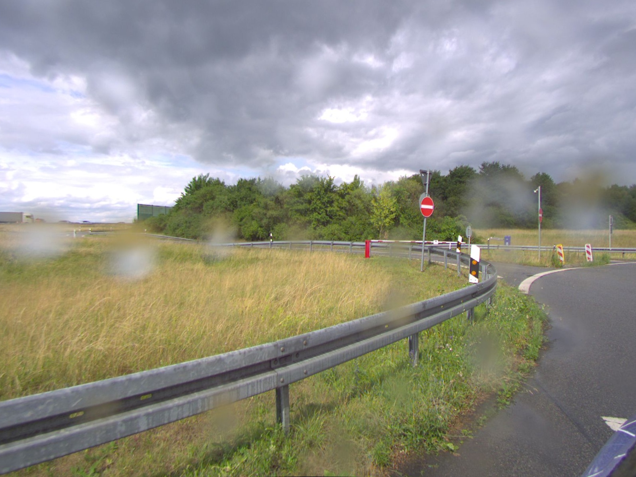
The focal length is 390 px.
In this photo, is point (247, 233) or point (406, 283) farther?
point (247, 233)

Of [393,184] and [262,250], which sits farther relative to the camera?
[393,184]

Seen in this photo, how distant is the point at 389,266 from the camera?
1652 centimetres

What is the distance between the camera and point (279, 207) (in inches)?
2036

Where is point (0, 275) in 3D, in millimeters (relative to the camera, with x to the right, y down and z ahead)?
(-13152, 1486, 16259)

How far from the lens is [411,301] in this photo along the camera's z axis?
30.7 ft

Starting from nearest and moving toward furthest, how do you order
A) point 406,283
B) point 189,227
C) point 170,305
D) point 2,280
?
point 170,305
point 406,283
point 2,280
point 189,227

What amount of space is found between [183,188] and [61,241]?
4192 cm

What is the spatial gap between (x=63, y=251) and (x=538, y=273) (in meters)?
25.7

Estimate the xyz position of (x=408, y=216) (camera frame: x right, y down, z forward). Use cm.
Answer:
(1072, -256, 4672)

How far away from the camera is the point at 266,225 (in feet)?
173

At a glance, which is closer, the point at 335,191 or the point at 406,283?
the point at 406,283

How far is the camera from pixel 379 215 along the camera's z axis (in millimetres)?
43677

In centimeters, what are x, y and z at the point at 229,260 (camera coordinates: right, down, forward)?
(-517, 123, 2312)

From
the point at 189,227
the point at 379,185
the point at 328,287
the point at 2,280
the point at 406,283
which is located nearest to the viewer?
the point at 328,287

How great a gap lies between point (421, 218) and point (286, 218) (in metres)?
17.3

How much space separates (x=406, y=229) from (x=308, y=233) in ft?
37.2

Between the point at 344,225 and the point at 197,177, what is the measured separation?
3527 cm

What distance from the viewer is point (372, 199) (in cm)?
4301

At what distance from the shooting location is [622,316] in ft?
23.2

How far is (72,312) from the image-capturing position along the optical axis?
25.5 ft

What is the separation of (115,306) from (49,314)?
164 centimetres

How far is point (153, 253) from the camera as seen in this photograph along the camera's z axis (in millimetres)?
26751
